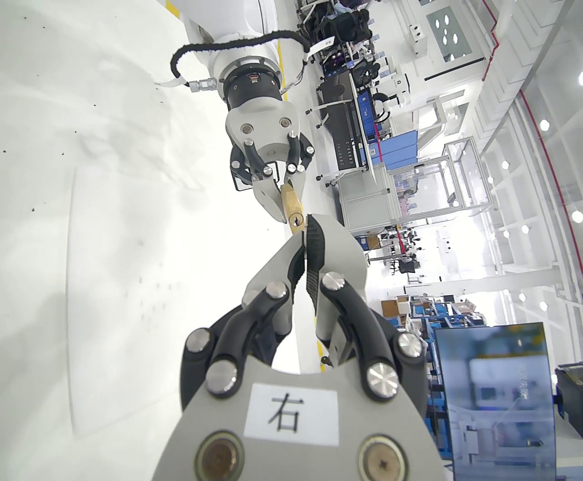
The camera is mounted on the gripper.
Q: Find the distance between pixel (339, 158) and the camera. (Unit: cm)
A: That's 304.5 cm.
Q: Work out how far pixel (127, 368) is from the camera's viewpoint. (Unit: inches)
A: The depth is 9.5 in.
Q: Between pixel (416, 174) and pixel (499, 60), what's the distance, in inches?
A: My estimate is 118.7 in.
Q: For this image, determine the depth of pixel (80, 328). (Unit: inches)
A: Roughly 8.4 in.
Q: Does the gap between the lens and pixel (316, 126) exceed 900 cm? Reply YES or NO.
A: NO.
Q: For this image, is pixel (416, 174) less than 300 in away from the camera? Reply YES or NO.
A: YES.
